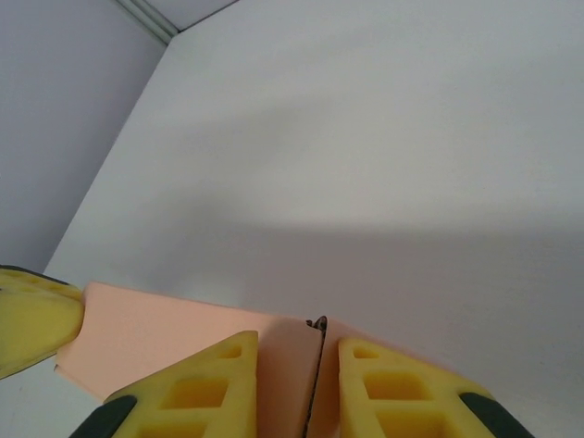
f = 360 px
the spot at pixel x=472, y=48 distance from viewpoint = 22 centimeters
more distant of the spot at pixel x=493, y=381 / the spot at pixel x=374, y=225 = the spot at pixel x=374, y=225
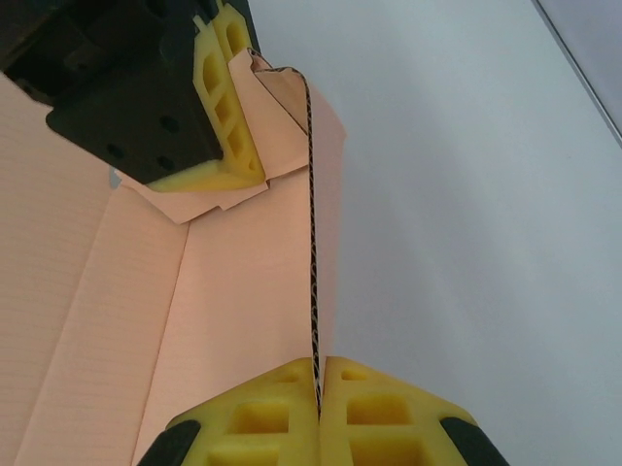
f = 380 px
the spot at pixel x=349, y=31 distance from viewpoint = 34 centimeters
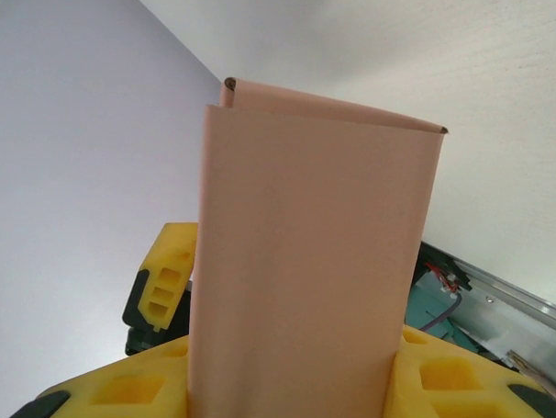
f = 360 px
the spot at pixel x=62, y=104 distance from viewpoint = 64 centimeters
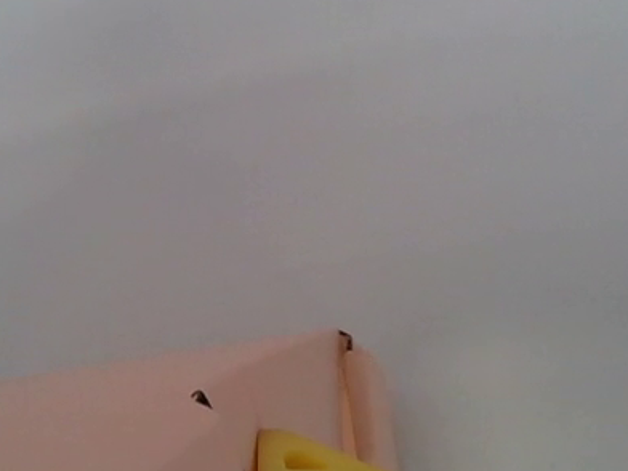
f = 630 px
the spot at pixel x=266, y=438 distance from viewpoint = 9 centimeters
